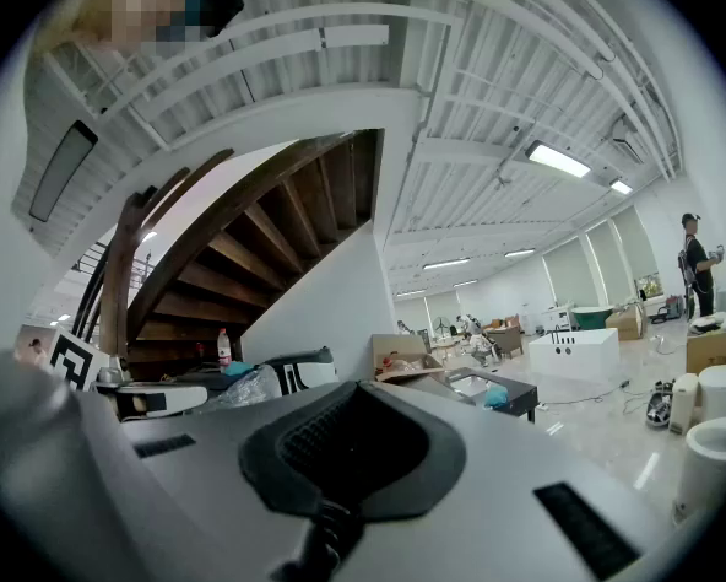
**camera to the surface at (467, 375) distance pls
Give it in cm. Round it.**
Looks like 160 centimeters.

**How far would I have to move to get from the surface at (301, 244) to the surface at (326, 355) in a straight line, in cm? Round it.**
Roughly 104 centimeters in a straight line.

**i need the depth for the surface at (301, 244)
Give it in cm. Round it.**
Looks like 166 centimeters.

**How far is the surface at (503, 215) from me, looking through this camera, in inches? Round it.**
It's 105 inches away.

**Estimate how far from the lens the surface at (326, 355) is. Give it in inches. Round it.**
About 60 inches from the camera.

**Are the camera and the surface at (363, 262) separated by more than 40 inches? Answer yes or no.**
yes

